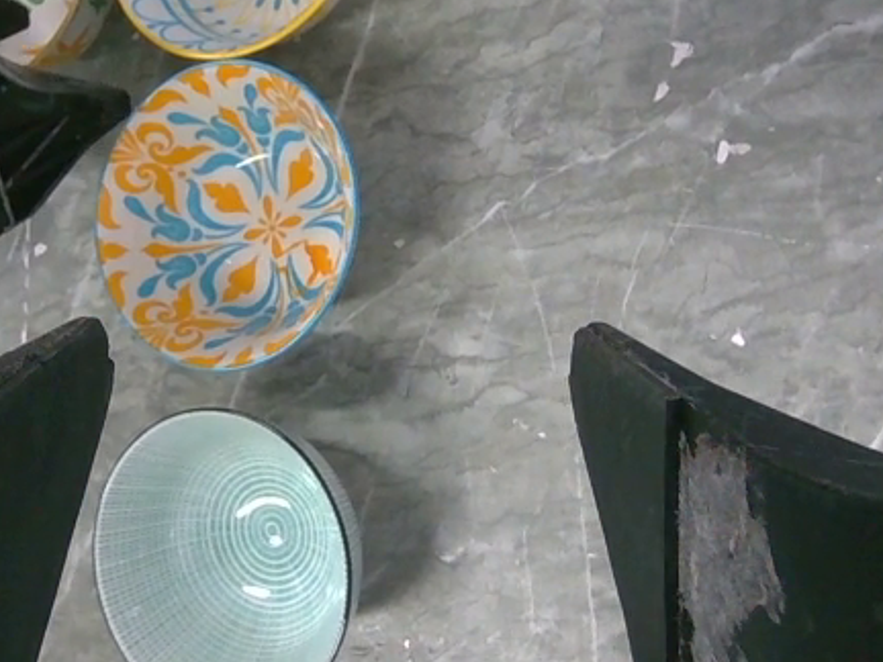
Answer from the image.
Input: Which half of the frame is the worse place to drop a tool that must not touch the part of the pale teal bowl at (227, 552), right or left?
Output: Left
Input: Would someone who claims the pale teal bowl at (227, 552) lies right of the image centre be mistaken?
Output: Yes
